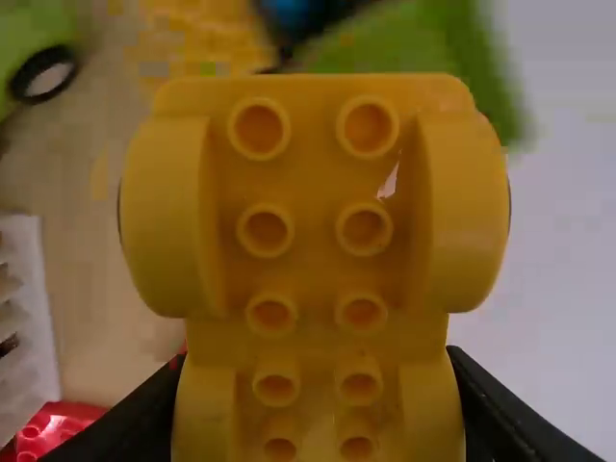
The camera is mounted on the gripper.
Compare the depth of pixel [46, 344] and pixel [436, 300]; which is closer to the camera?
Pixel [436, 300].
Camera distance of pixel [586, 147]?
7 inches.
I want to know how far pixel [218, 365] is from the camera.
3 inches.
Say the depth of pixel [287, 56].
5 inches.
Estimate the distance that separates pixel [287, 56] and pixel [402, 234].
4 inches.
Say the depth of pixel [402, 234].
3 inches.
i need the depth for pixel [470, 441]
3 inches.
